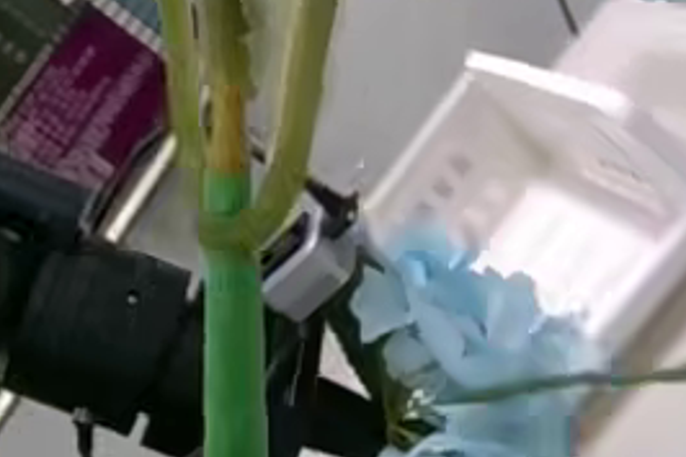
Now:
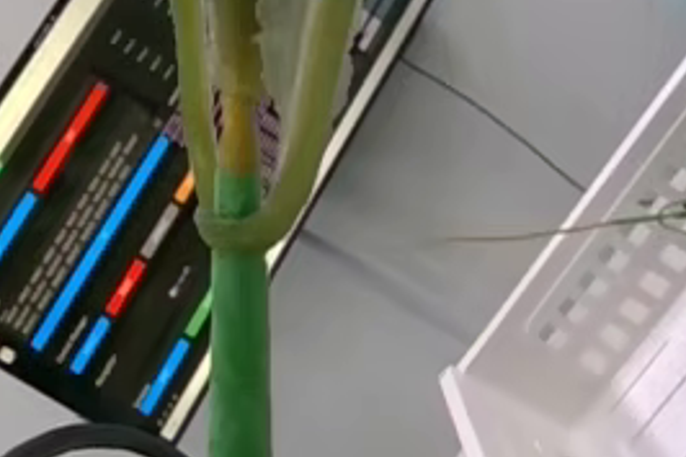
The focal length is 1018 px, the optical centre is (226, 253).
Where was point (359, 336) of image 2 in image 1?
hidden
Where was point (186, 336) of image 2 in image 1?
out of view
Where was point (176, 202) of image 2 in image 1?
out of view
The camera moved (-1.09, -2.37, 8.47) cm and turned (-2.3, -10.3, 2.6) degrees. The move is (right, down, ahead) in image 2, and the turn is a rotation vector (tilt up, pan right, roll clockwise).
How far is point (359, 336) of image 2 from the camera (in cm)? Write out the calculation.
Match in image 1: hidden, so can't triangulate
Depth by eye ~ 248.4 cm
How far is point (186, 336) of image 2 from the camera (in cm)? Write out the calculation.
Match in image 1: out of view, so can't triangulate
Depth by eye ~ 197.2 cm
